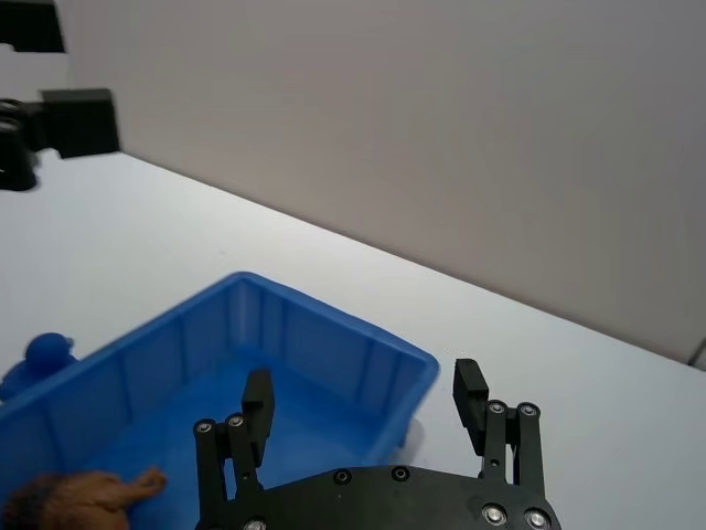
(1) Find the real distance, not the image one, between the point at (x=140, y=133) and the point at (x=237, y=157). (Unit: m)
Solution: about 0.213m
(2) From the point at (x=535, y=88), how far is the point at (x=230, y=423)? (Unit: m)
Solution: about 0.412m
(3) How far is the point at (x=637, y=271) to the point at (x=591, y=416)? (Unit: m)
Solution: about 0.163m
(4) From where the camera stands, is the point at (x=237, y=157) or the point at (x=637, y=271) closer?
Solution: the point at (x=637, y=271)
